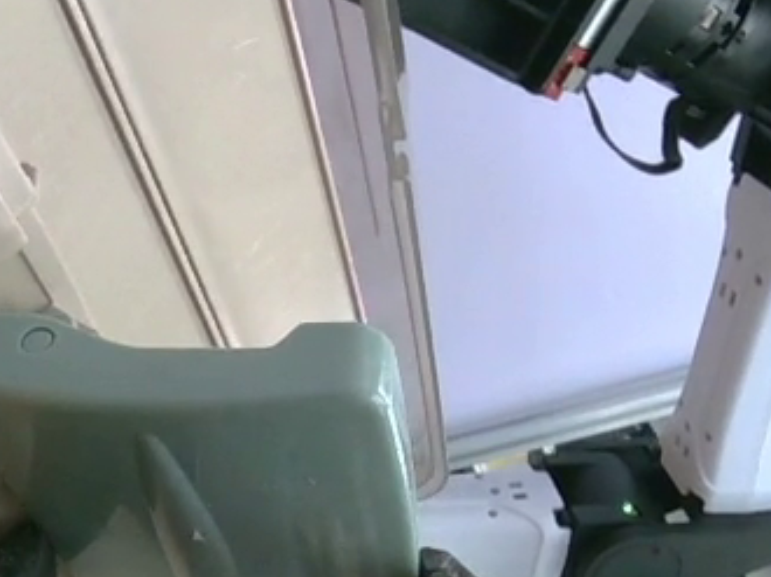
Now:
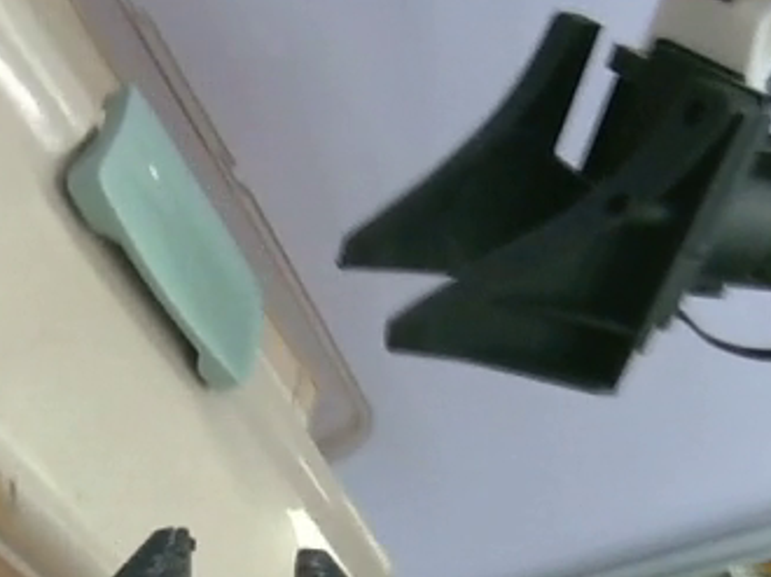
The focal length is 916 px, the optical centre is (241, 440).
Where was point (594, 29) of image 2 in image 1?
out of view
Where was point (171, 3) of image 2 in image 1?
out of view
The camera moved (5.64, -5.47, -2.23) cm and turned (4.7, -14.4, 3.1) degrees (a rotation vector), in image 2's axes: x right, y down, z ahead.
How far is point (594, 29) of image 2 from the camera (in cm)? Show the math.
Same point in image 1: out of view, so can't triangulate
Depth by eye: about 32.3 cm
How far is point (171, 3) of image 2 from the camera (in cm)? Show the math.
Same point in image 1: out of view, so can't triangulate
Depth by eye: about 61.9 cm
